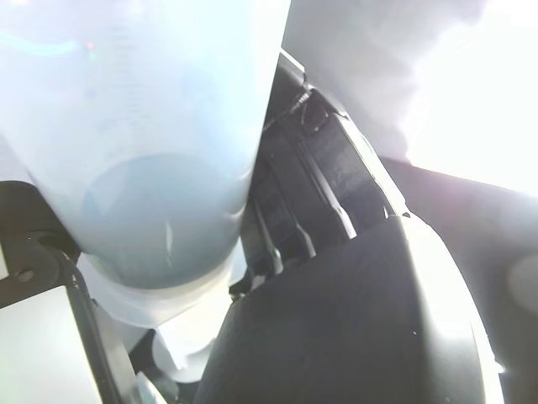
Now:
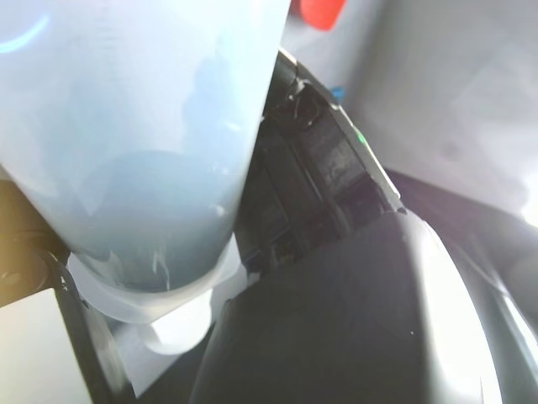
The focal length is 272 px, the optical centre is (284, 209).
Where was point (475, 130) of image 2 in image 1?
[352, 90]
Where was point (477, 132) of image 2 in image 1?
[353, 92]
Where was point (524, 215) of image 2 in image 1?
[411, 159]
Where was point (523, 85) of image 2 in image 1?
[375, 43]
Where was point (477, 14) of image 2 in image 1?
out of view
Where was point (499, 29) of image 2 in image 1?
out of view
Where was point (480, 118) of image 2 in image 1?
[352, 78]
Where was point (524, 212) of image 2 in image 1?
[410, 157]
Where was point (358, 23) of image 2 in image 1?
out of view
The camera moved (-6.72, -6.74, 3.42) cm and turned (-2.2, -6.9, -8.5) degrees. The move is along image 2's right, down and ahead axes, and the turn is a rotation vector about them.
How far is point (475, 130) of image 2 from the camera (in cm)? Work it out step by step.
Same point in image 1: (352, 90)
Lens distortion: small
With the camera's turn undone = (352, 90) rotated by (2.2, 6.9, 8.5) degrees = (409, 87)
Shift in x = 409 − 475 = -66 px
Pixels from centre = 409 − 284 = 125 px
Depth = (focal length × move right − pixels from centre × move ahead) ÷ shift = (272 × (-6.72) − 125 × 3.42) ÷ (-66) = (-1827.84 − 427.5) ÷ (-66) = -2255.34 ÷ (-66) = 34.2 cm
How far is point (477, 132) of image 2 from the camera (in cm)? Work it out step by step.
Same point in image 1: (353, 92)
Lens distortion: small
With the camera's turn undone = (353, 92) rotated by (2.2, 6.9, 8.5) degrees = (409, 89)
Shift in x = 409 − 477 = -68 px
Pixels from centre = 409 − 284 = 125 px
Depth = (focal length × move right − pixels from centre × move ahead) ÷ shift = (272 × (-6.72) − 125 × 3.42) ÷ (-68) = (-1827.84 − 427.5) ÷ (-68) = -2255.34 ÷ (-68) = 33.2 cm
